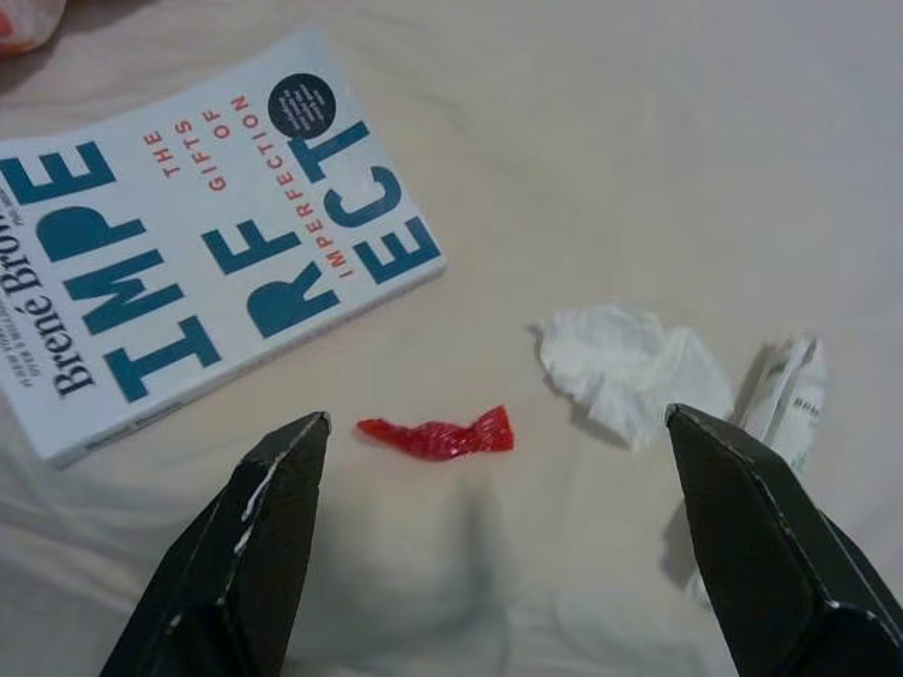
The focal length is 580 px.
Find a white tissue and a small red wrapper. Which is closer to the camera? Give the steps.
White tissue: at (610, 356), depth: about 27.1 cm
Small red wrapper: at (438, 440), depth: about 24.0 cm
Comparison: 24.0 < 27.1
Closer: small red wrapper
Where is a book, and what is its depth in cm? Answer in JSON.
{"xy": [192, 233], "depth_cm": 25.9}
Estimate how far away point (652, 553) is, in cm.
22.8
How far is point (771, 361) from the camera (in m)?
0.283
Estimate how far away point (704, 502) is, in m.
0.096
